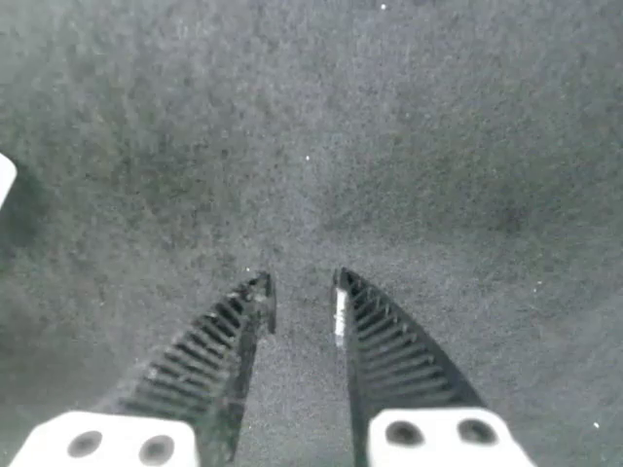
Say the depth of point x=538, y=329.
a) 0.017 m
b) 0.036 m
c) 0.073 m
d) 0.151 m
d)

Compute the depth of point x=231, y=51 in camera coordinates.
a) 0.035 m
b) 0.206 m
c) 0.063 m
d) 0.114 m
d)

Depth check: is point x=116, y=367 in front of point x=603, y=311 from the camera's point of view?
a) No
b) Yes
a)

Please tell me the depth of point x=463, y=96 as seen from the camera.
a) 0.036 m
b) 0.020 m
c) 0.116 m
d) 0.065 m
c)

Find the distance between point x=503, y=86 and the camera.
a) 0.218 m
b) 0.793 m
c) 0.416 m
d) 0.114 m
d)

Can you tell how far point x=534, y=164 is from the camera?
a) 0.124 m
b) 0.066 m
a)

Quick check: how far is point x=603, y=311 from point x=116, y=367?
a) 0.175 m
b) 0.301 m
a)

